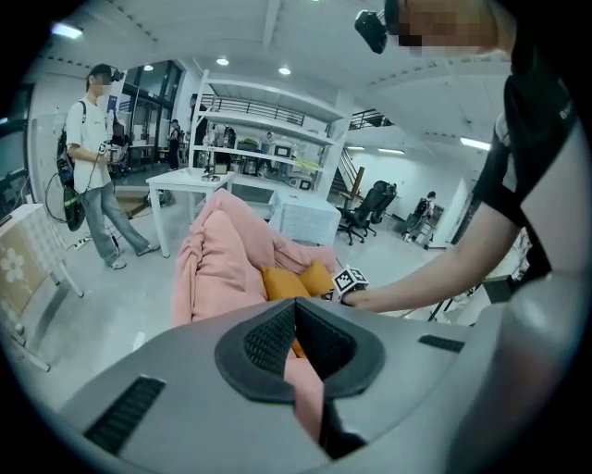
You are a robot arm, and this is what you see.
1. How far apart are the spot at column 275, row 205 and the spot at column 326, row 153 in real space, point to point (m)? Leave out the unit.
1.5
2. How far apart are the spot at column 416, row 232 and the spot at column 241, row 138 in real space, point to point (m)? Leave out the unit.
4.6
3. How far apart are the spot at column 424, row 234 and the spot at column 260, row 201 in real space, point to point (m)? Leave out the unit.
4.3
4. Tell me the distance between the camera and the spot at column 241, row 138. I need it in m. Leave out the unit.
1.8
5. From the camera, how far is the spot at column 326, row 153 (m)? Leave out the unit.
2.1
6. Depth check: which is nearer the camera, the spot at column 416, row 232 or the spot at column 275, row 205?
spot at column 275, row 205
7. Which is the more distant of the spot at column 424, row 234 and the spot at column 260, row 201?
spot at column 424, row 234
